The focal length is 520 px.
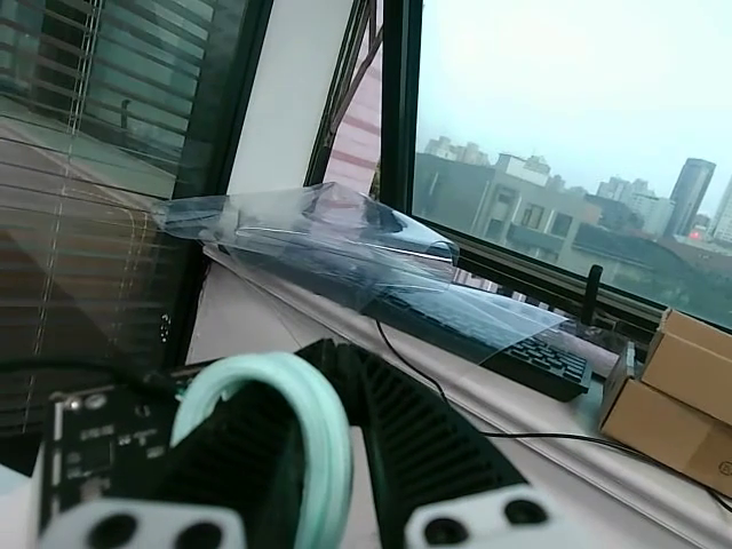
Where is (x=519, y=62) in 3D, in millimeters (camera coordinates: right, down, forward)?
(216, -274, 704)

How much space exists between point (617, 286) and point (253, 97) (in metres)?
0.557

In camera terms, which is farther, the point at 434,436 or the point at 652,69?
the point at 652,69

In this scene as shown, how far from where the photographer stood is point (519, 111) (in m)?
0.729

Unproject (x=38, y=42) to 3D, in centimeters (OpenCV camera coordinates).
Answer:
(-35.4, -24.5, 57.1)

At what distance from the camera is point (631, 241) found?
2.296ft

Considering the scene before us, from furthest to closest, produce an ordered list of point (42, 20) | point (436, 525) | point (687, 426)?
point (42, 20), point (687, 426), point (436, 525)

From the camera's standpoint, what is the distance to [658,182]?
2.175 feet

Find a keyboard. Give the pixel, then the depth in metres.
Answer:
(538, 360), 0.501 metres

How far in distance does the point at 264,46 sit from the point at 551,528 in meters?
0.697

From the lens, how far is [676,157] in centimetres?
64.1

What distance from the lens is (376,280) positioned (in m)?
0.591

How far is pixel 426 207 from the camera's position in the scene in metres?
0.851

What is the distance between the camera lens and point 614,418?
1.370 feet

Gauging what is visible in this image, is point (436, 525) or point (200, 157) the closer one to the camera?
point (436, 525)

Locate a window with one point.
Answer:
(572, 113)

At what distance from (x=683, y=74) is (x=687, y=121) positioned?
0.180ft

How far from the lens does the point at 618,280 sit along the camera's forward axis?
2.366 ft

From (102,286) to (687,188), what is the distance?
0.757 meters
